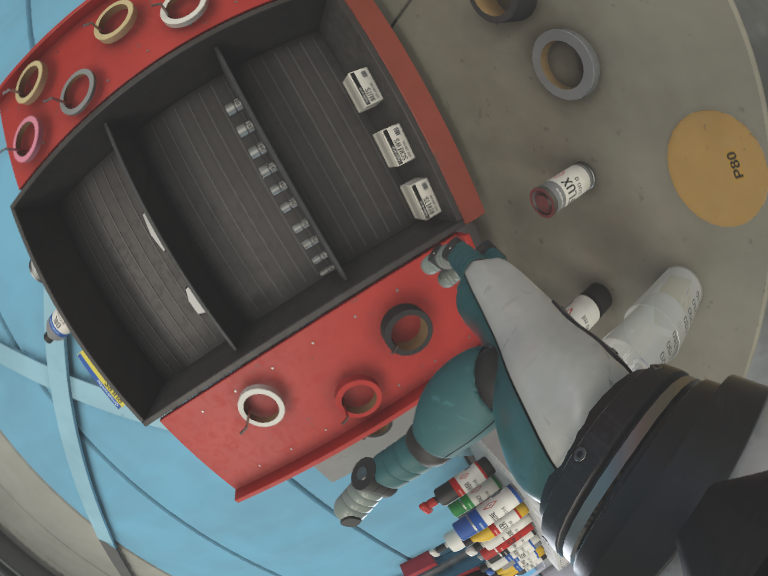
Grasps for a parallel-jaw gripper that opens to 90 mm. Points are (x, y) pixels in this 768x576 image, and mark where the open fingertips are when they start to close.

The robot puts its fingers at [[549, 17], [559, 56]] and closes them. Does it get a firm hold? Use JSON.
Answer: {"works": true}

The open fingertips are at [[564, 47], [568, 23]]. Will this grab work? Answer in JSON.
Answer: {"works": true}

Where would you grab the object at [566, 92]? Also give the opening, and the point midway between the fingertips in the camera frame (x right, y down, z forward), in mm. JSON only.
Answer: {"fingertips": [[550, 23], [561, 48]], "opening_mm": 41, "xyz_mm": [243, -355, 294]}

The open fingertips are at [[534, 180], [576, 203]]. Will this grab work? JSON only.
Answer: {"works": true}

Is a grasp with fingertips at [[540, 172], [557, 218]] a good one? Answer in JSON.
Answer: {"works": true}

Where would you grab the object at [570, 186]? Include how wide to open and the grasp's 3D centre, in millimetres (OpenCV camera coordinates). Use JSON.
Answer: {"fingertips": [[541, 175], [567, 214]], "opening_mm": 71, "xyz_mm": [257, -141, 412]}

